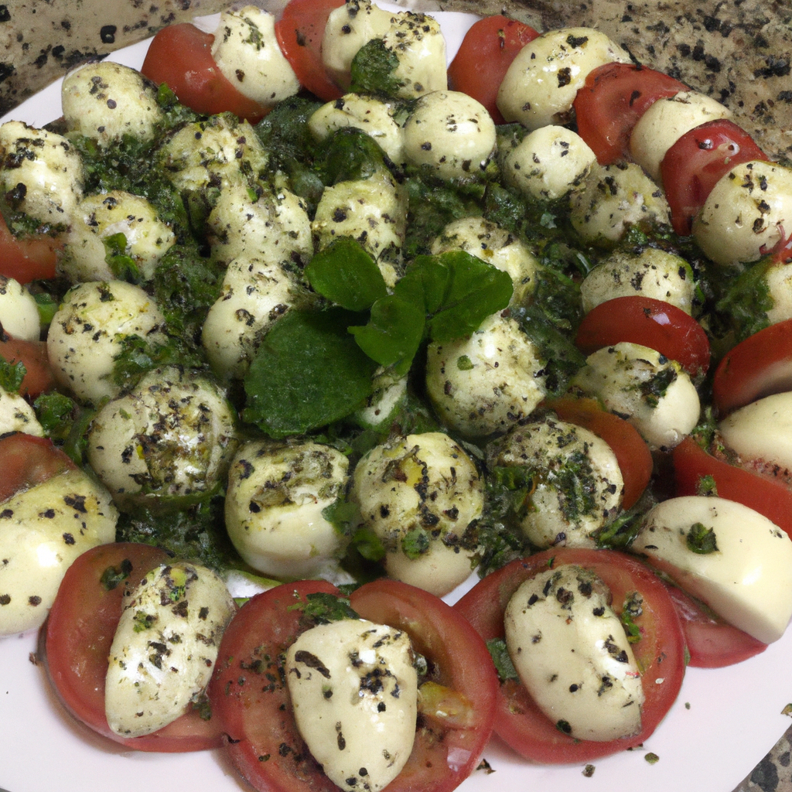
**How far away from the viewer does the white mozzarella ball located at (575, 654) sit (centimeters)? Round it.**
28

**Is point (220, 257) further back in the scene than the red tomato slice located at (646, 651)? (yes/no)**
Yes.

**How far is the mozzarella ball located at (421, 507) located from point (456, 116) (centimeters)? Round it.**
13

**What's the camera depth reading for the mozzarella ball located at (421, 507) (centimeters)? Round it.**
30

